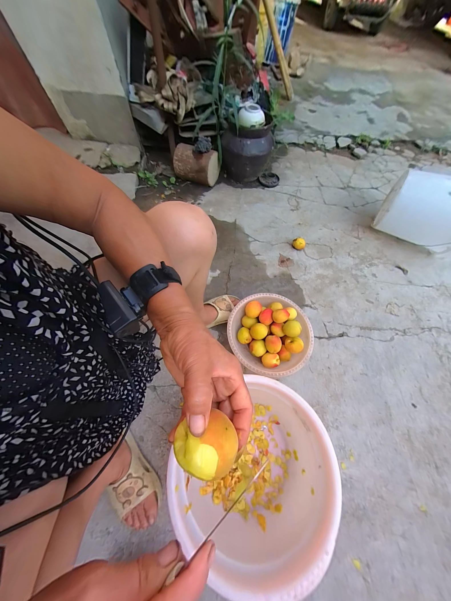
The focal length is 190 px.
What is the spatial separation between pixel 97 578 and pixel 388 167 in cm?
187.3

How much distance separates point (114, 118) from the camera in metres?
0.924

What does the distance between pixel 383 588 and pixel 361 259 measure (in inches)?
39.04

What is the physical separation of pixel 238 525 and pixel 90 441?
1.349 feet

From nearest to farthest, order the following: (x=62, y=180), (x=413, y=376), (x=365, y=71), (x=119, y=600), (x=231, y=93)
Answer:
(x=119, y=600) < (x=62, y=180) < (x=413, y=376) < (x=231, y=93) < (x=365, y=71)

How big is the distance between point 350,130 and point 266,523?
83.21 inches

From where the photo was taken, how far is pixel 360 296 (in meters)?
0.792

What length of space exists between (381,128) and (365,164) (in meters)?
0.466

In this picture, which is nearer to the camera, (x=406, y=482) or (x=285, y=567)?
(x=285, y=567)

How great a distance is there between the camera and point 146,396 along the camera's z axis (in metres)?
0.591

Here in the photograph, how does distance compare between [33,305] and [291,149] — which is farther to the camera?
[291,149]

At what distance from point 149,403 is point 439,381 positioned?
3.149 feet

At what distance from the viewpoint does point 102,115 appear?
92.2 centimetres

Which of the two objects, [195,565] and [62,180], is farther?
[62,180]

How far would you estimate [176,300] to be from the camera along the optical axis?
22.4 centimetres

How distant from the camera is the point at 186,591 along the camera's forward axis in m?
0.132

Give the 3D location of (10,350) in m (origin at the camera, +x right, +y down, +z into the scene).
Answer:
(-0.211, 0.049, 0.188)

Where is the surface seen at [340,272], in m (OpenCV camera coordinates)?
(0.508, -0.123, 0.844)

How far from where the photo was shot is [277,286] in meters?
0.786

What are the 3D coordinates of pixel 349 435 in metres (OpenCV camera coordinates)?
(0.369, 0.403, 0.568)

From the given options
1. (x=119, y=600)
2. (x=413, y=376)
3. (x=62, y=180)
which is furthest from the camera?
(x=413, y=376)

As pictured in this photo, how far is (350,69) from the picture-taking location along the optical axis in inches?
60.66

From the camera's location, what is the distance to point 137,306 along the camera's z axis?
235mm
